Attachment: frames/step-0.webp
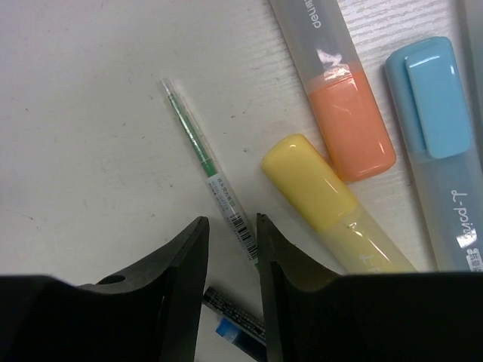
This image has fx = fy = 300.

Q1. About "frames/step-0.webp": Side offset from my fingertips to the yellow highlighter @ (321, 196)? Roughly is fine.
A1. 4cm right

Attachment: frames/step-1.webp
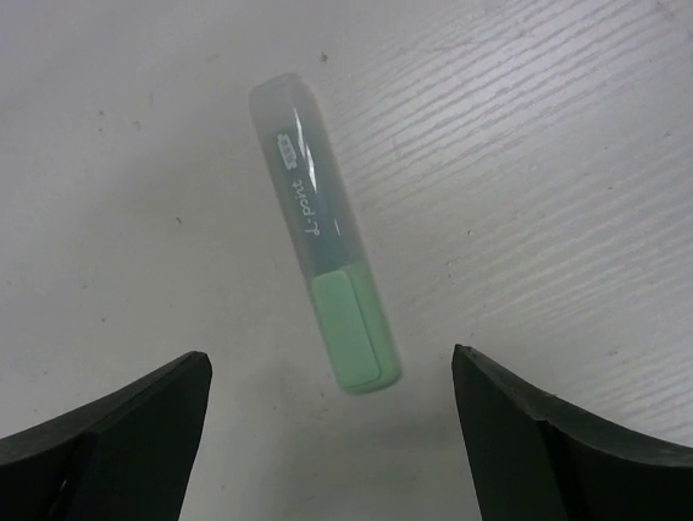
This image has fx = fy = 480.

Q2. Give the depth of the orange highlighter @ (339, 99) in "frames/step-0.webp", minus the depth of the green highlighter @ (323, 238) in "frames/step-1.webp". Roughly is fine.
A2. -6cm

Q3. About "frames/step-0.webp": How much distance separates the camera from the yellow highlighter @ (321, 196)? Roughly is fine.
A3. around 12cm

